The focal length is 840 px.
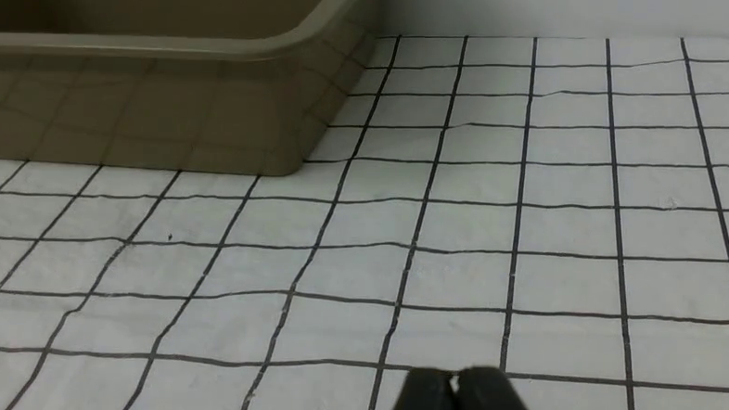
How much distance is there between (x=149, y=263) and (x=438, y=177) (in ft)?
0.503

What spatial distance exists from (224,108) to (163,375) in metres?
0.145

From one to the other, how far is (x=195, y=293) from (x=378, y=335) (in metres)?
0.094

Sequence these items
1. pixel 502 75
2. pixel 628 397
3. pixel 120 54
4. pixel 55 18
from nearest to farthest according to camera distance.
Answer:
1. pixel 628 397
2. pixel 120 54
3. pixel 502 75
4. pixel 55 18

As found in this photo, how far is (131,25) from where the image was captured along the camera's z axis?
25.21 inches

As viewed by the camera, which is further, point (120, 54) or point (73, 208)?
point (73, 208)

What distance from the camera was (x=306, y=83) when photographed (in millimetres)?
441

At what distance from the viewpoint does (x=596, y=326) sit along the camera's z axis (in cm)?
34.4

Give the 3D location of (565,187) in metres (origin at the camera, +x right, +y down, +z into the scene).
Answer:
(0.104, -0.009, 0.429)

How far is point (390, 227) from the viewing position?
41.8 cm

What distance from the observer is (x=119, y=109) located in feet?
1.490

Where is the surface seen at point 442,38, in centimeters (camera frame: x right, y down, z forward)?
(5.6, -11.8, 59.5)

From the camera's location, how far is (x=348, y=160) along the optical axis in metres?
0.475

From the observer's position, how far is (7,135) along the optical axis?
496mm

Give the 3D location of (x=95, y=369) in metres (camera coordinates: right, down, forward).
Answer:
(-0.112, 0.069, 0.361)

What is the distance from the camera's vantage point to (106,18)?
64.3 centimetres

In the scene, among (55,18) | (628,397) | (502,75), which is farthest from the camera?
(55,18)

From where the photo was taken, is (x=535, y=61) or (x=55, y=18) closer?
(x=535, y=61)

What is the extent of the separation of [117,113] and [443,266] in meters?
0.196

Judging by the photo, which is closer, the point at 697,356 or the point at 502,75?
the point at 697,356

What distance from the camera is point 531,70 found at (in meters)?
0.540

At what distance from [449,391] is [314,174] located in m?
0.365

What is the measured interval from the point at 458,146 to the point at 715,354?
0.197m
